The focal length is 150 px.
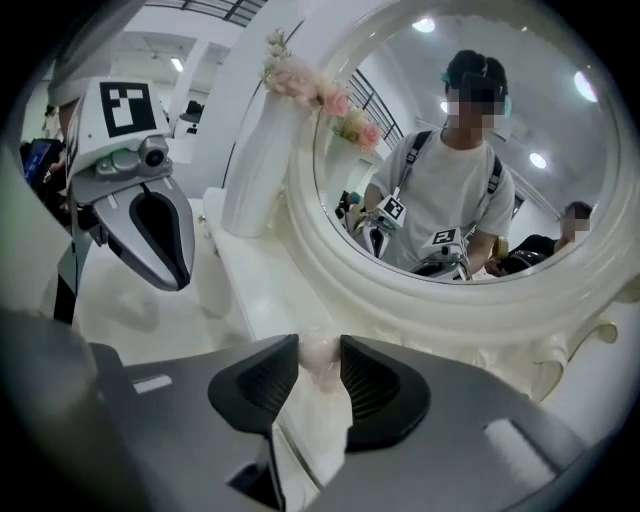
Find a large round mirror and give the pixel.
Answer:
[471, 149]

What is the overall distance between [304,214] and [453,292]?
0.215 m

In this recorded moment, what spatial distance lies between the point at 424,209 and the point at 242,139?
1.003 m

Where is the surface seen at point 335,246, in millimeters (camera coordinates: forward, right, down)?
(199, 21, -18)

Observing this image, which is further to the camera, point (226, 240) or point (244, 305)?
point (226, 240)

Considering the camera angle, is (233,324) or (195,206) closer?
(233,324)

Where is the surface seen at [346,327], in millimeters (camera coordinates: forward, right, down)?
(201, 38, 96)

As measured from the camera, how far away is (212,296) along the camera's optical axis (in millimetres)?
246

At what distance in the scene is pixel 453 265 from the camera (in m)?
0.240

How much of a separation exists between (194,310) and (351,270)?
0.875 ft

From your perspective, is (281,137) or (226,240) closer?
(281,137)

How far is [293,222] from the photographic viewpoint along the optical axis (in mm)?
252

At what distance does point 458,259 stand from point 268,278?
1.171 ft

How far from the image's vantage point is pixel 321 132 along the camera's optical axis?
24.6 cm

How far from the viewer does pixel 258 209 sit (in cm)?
25.1

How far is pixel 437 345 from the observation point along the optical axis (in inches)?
4.69

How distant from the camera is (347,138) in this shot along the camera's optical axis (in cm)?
25.0

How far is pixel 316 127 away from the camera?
0.766ft
